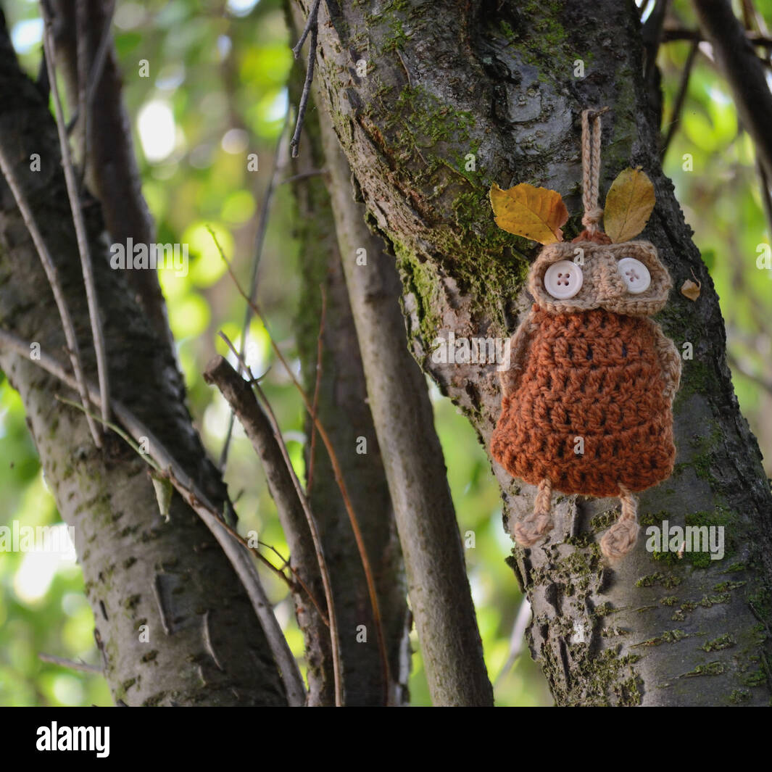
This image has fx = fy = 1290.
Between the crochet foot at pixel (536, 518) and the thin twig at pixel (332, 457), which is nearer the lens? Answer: Looking at the thin twig at pixel (332, 457) and the crochet foot at pixel (536, 518), the camera sits closer to the crochet foot.
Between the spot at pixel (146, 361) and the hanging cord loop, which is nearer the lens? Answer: Looking at the hanging cord loop and the spot at pixel (146, 361), the camera sits closer to the hanging cord loop.
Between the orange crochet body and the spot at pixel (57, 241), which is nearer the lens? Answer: Looking at the spot at pixel (57, 241) and the orange crochet body, the camera sits closer to the orange crochet body.
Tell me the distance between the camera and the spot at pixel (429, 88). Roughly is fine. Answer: The picture puts the spot at pixel (429, 88) at a depth of 58 centimeters.
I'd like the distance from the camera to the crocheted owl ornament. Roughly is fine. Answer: The crocheted owl ornament lies at roughly 53 centimeters from the camera.
